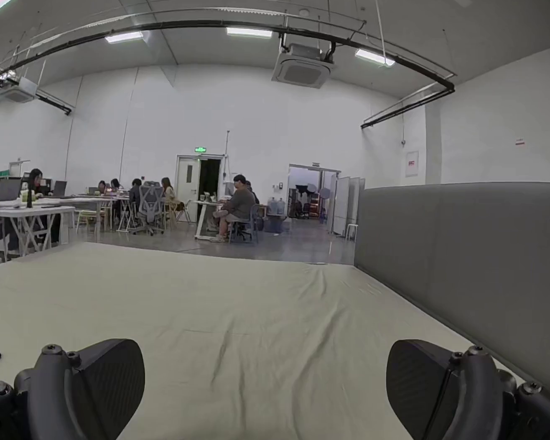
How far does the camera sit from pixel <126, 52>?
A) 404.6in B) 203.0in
B)

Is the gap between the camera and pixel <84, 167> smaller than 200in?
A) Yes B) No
B)

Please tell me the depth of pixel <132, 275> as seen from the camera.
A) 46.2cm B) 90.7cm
B)

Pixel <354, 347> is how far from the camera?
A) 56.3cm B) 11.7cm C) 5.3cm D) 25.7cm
A)

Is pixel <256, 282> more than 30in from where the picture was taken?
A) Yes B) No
A)

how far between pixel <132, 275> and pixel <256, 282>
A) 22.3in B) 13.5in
A)

